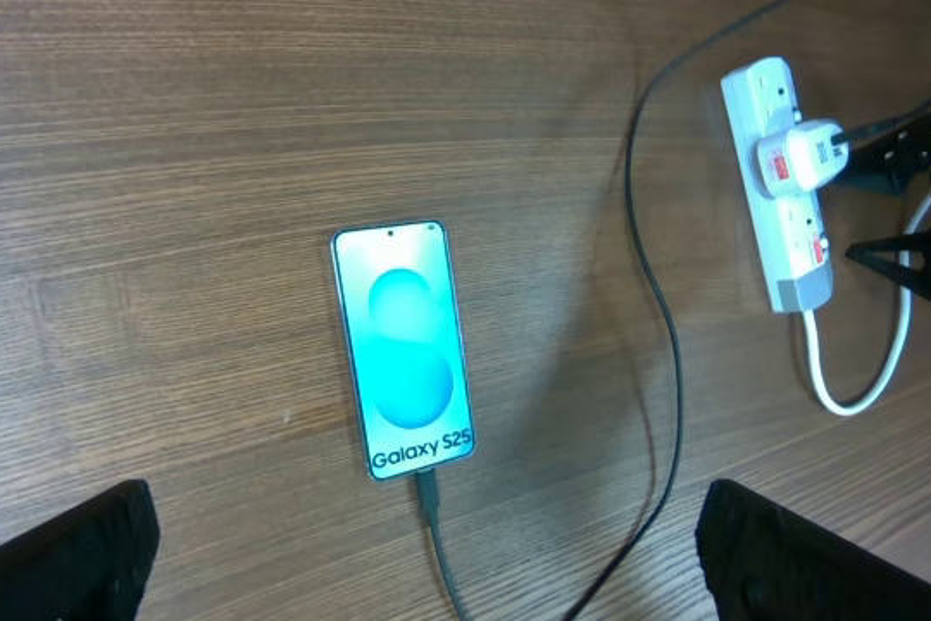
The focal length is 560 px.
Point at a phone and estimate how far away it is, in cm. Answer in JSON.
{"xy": [393, 278], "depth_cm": 32.6}
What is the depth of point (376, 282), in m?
0.32
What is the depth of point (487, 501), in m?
0.36
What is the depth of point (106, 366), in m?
0.27
